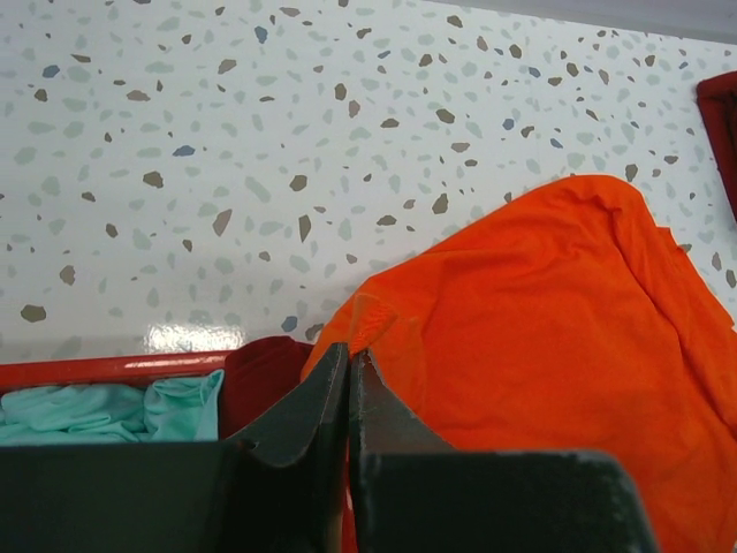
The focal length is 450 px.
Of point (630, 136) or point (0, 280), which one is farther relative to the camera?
point (630, 136)

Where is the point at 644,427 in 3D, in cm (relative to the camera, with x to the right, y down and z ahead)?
(24.8, 13.7, 41.1)

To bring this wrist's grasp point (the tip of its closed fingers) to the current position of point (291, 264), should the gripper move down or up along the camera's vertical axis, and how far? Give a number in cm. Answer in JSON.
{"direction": "up", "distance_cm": 3.9}

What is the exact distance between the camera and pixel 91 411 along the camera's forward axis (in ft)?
0.95

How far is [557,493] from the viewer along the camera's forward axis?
31mm

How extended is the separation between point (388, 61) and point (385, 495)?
0.51 m

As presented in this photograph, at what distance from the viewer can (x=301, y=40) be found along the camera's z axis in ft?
1.54

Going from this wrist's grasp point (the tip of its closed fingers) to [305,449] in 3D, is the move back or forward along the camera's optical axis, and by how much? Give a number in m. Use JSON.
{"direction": "back", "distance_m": 0.080}

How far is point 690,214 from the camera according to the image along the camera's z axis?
49.3cm

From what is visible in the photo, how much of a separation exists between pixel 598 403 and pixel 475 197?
226 millimetres

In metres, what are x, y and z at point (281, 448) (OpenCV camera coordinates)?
(-0.015, 0.026, 0.070)

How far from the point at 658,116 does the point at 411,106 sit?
299mm

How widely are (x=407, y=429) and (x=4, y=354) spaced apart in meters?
0.40

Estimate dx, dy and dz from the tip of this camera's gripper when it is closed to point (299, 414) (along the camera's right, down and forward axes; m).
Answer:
(-0.007, 0.002, -0.060)

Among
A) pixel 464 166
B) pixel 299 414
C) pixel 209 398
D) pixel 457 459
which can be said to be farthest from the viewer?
pixel 464 166

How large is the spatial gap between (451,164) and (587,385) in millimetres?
249

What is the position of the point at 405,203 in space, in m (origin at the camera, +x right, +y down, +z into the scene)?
(0.029, -0.075, 0.440)

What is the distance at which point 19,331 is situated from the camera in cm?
35.6

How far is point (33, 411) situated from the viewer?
0.923 ft

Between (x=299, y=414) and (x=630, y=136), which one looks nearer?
(x=299, y=414)

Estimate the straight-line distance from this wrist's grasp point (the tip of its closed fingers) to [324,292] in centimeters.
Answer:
26.0

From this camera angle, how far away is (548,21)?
1.743 feet

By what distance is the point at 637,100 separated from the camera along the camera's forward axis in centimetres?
52.2

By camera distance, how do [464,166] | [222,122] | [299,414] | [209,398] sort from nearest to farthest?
1. [299,414]
2. [209,398]
3. [222,122]
4. [464,166]

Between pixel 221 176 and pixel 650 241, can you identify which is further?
pixel 650 241

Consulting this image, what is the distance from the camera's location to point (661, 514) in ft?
1.32

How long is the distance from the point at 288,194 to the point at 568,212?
279 mm
